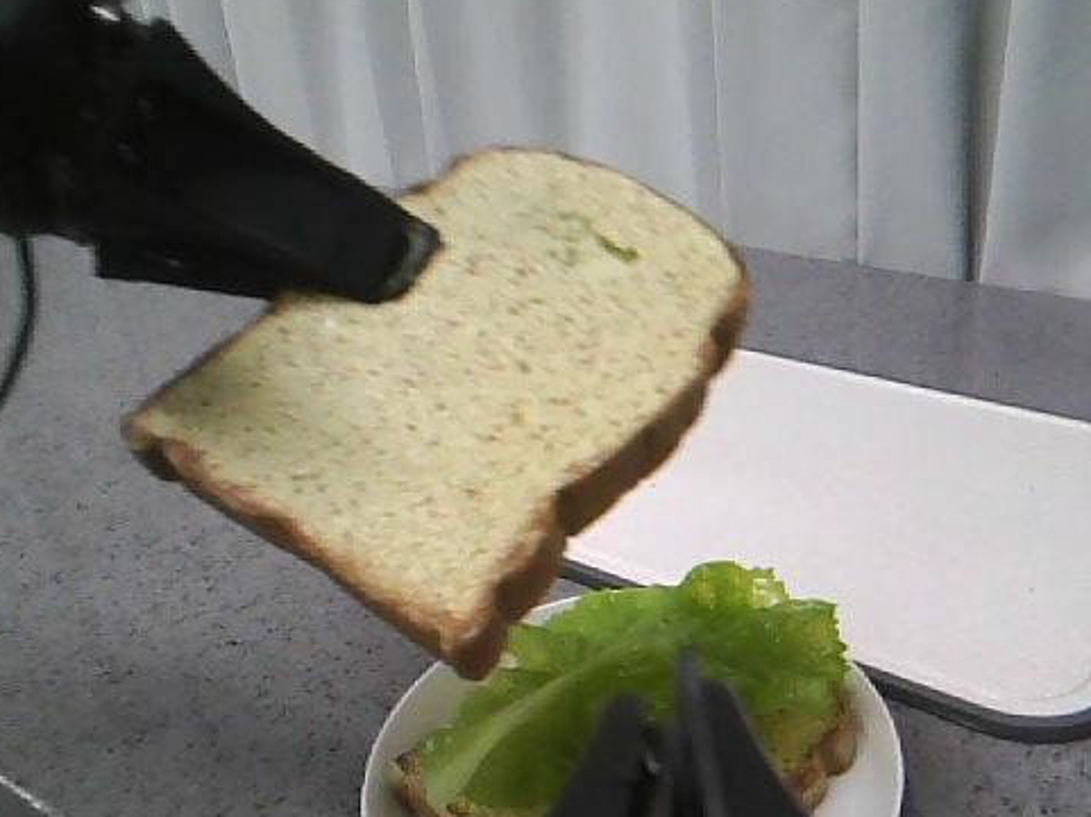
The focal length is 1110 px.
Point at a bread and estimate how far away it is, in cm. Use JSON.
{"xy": [420, 441], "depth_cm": 26.6}
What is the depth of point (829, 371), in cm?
67.1
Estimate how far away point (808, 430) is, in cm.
61.0
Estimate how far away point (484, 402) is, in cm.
26.9
